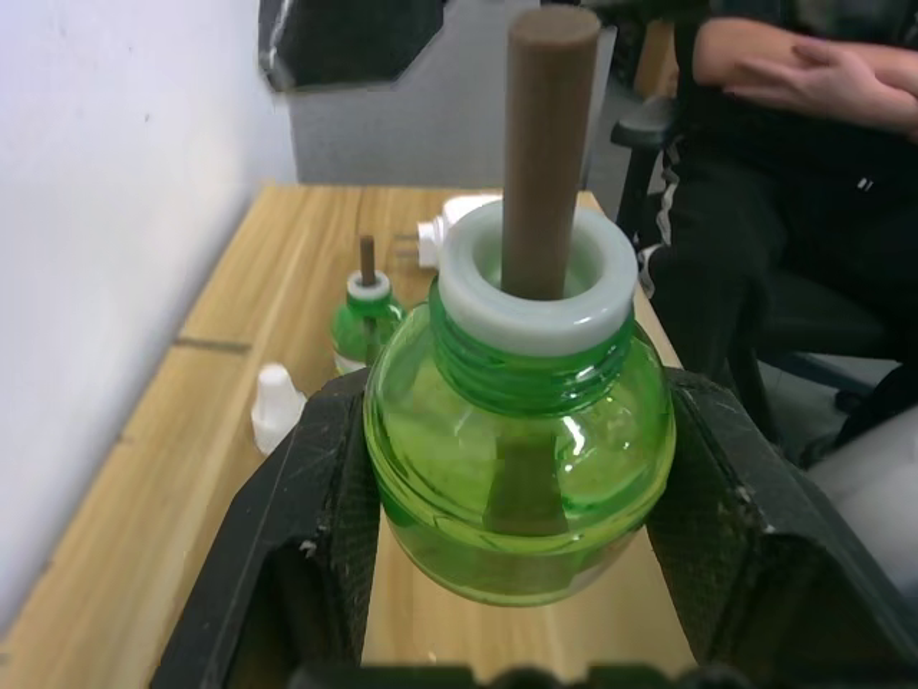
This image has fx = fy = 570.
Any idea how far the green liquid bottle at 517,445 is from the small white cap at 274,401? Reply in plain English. From the green liquid bottle at 517,445 to the small white cap at 274,401 it is 19.4 centimetres.
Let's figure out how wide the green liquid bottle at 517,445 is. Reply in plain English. For the green liquid bottle at 517,445, the width is 4.0 centimetres.
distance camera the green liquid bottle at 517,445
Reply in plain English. The z-distance from the camera to the green liquid bottle at 517,445 is 6.7 centimetres.
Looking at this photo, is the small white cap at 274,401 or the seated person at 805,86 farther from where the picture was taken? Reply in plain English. Ranking the small white cap at 274,401 and the seated person at 805,86 by depth, the farther comes out as the seated person.
